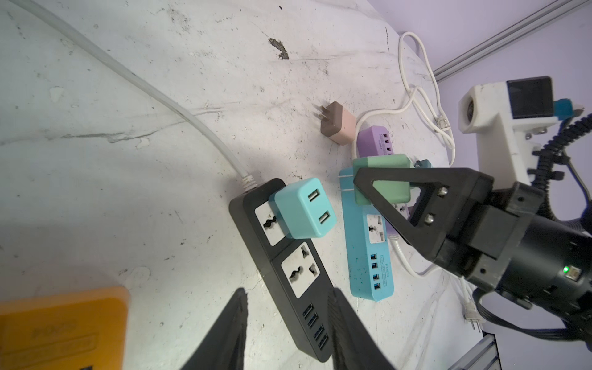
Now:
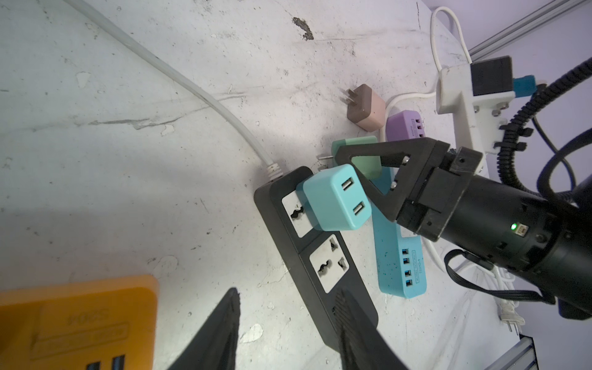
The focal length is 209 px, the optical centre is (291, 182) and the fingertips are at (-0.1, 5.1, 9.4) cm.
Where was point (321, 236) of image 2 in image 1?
[293, 243]
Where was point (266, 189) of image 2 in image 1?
[240, 200]
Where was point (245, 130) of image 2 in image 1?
[220, 143]
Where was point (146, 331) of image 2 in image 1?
[115, 342]
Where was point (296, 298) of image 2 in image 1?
[269, 305]
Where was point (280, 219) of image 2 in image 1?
[253, 228]
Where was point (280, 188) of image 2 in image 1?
[254, 199]
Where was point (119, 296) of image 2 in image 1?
[88, 307]
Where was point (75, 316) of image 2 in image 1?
[41, 329]
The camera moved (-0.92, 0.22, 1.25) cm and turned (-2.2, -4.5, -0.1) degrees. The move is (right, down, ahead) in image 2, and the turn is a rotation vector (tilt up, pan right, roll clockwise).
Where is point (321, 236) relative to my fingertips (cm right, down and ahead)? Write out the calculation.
In image 1: (293, 243)
Lens distortion: small
Without the rotation = (293, 243) rotated by (2.2, 4.5, 0.1) degrees = (309, 235)
Disparity in x = 309 - 321 = -12 px
Pixels from centre = 309 - 291 = 18 px
Depth = (focal length * move right - pixels from centre * move ahead) / disparity = (209 * (-0.92) - 18 * 1.25) / (-12) = (-192.28 - 22.5) / (-12) = -214.78 / (-12) = 17.9 cm
Right of the camera ~ 2.6 cm
Down from the camera ~ 4.3 cm
Offset = (right, down, depth) - fingertips = (2.6, 4.3, 17.9) - (-0.1, 5.1, 9.4) = (2.7, -0.8, 8.5) cm
Between the fingers? no
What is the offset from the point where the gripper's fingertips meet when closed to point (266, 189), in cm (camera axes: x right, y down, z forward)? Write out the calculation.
In image 1: (240, 200)
Lens distortion: small
Without the rotation = (240, 200) rotated by (2.2, 4.5, 0.1) degrees = (257, 192)
Disparity in x = 257 - 266 = -9 px, too small to triangulate
Depth by eye ~ 16.6 cm
Right of the camera = (x - centre x) * depth / focal length = (266 - 291) * 16.6 / 209 = -2.0 cm
Down from the camera = (y - centre y) * depth / focal length = (189 - 182) * 16.6 / 209 = 0.6 cm
Offset = (right, down, depth) - fingertips = (-2.0, 0.6, 16.6) - (-0.1, 5.1, 9.4) = (-1.9, -4.5, 7.2) cm
Between the fingers? no
